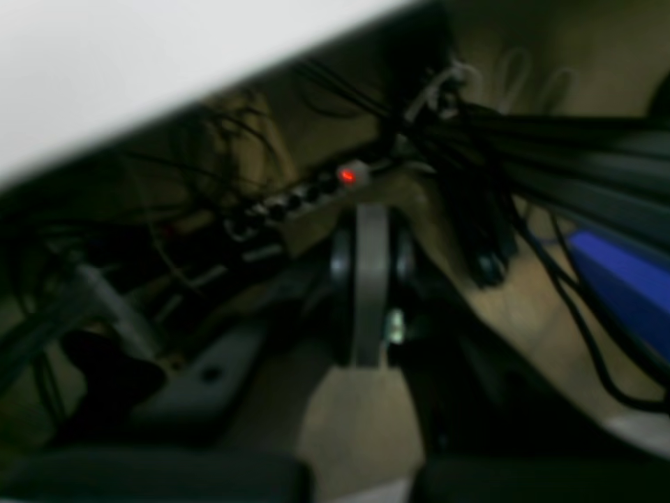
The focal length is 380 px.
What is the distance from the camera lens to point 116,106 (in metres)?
0.09

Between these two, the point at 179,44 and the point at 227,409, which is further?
the point at 179,44

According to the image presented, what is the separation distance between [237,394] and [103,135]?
0.07 m

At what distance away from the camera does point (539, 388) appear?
61mm

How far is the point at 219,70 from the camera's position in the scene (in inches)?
3.27

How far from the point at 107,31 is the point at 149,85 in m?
0.01

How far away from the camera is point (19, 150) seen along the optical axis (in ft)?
0.30

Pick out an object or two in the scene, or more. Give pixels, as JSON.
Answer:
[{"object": "red light", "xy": [345, 177]}]

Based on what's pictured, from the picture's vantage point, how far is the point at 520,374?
6.3cm

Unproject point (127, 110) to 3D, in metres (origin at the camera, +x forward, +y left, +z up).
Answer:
(0.087, 0.046, 0.031)

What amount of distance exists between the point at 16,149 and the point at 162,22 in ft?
0.15

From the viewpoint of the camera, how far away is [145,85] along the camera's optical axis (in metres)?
0.09

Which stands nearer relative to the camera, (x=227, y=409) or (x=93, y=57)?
(x=227, y=409)

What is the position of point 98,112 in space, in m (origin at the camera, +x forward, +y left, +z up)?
(0.088, 0.052, 0.031)

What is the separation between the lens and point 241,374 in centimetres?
6.5

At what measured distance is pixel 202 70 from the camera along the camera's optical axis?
83mm
